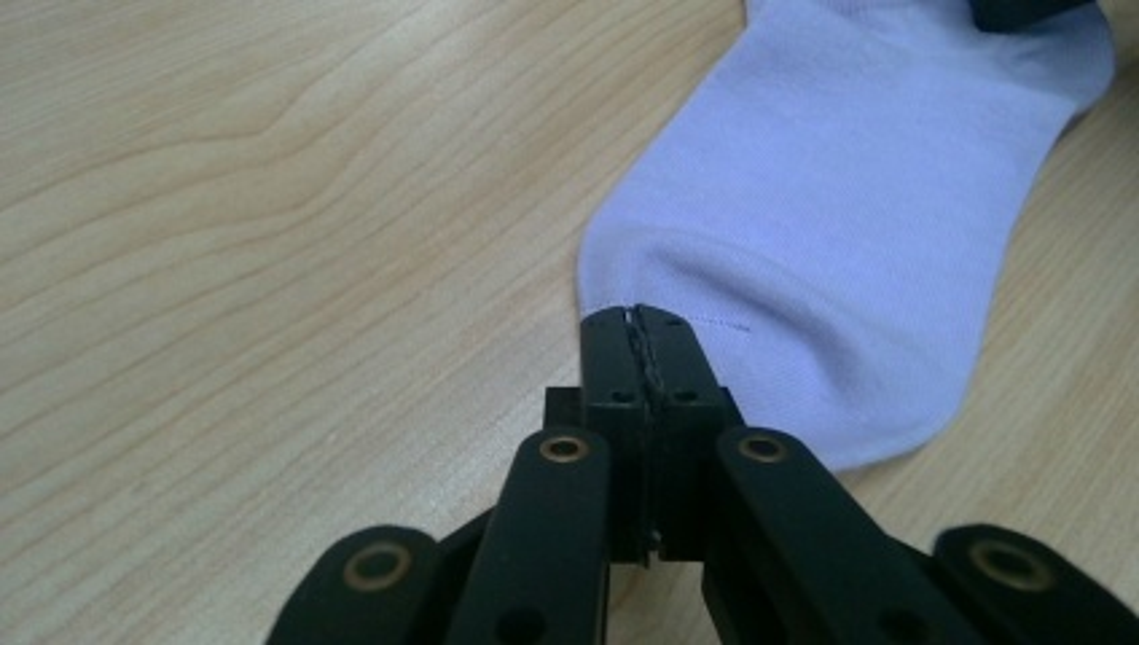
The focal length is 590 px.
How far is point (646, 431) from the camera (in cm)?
7.6
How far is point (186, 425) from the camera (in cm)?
10.6
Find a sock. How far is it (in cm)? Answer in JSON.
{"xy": [804, 221], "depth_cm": 12.1}
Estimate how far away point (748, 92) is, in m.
0.14
